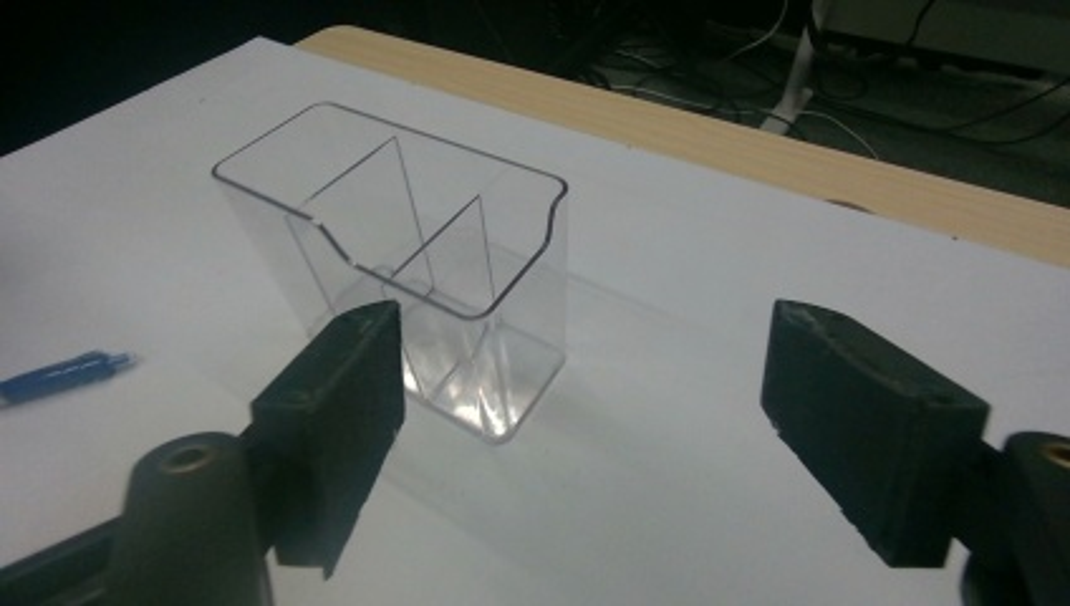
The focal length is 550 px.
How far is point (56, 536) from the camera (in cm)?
21.8
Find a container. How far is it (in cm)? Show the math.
Pixel: (387, 213)
Edge pixels: (242, 149), (565, 332)
Size in the image = √((565 - 242)² + (332 - 149)²) = 371 px
True size ≈ 15.1 cm
Depth = focal length × true size / size in the image = 550 × 15.1 / 371 = 22.4 cm
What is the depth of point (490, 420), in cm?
23.3
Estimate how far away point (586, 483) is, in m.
0.22
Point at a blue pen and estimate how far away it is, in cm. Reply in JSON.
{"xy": [94, 367], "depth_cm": 26.3}
